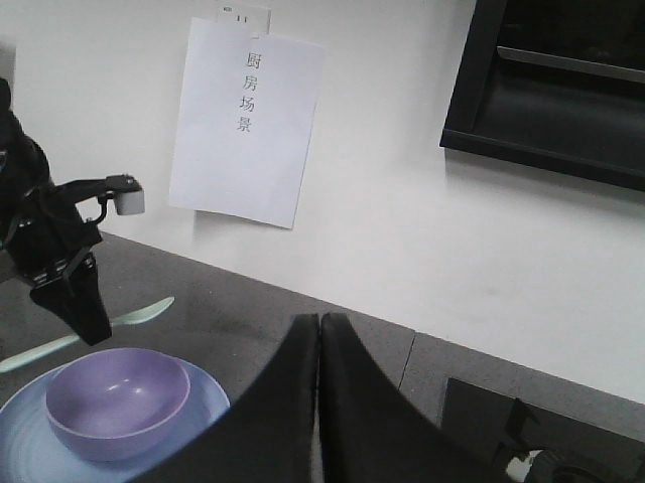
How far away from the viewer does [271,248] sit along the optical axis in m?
0.84

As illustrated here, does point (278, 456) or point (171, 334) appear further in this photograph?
point (171, 334)

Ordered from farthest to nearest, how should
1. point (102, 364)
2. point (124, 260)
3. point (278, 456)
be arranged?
1. point (124, 260)
2. point (102, 364)
3. point (278, 456)

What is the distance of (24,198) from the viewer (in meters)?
0.37

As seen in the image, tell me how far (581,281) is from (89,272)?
61.6 cm

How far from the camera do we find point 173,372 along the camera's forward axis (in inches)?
21.48

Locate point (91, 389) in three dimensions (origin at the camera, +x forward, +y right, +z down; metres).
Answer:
(0.533, -0.253, 0.167)

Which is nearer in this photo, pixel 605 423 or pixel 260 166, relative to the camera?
pixel 605 423

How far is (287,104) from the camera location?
752 millimetres

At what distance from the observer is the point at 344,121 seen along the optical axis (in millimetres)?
740

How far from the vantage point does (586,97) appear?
2.014 ft

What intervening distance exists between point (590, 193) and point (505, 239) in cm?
12.2

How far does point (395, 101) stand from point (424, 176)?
0.382 feet

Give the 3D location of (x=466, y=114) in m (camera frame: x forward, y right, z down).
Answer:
(0.627, 0.173, -0.150)

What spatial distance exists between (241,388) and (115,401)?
0.465ft

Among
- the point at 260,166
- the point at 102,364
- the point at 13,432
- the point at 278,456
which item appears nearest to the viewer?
the point at 278,456

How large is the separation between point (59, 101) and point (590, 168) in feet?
2.84

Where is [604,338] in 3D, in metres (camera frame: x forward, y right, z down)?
(0.708, 0.387, 0.148)

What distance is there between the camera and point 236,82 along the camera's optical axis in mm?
752

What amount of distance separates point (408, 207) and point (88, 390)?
0.48 m

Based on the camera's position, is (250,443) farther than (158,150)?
No

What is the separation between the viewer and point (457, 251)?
74.0cm

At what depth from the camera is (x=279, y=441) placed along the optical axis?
0.07 meters
